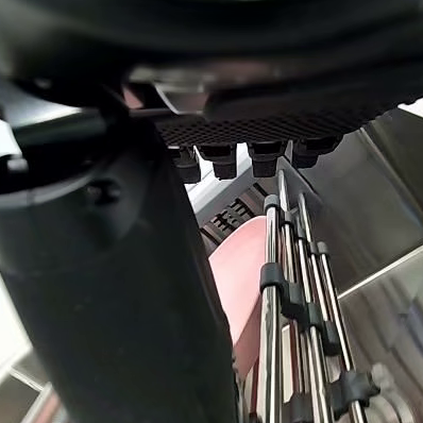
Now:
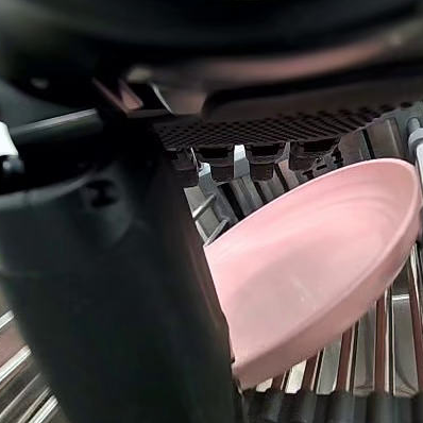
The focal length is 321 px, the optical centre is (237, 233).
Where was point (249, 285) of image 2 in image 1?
hidden
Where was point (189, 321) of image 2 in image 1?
on the gripper
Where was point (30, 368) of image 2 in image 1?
out of view
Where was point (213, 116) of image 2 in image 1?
on the gripper
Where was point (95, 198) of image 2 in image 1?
on the gripper
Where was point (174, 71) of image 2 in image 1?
on the gripper
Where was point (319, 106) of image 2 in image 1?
on the gripper
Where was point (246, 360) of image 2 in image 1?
hidden
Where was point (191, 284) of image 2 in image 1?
on the gripper
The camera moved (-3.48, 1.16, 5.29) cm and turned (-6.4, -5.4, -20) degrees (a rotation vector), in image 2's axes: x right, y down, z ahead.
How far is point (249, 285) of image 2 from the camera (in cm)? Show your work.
Match in image 1: hidden, so can't triangulate
Estimated depth ≈ 23.6 cm
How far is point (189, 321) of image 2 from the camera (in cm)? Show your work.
Match in image 1: it moves with the camera, so can't triangulate
Estimated depth ≈ 6.2 cm
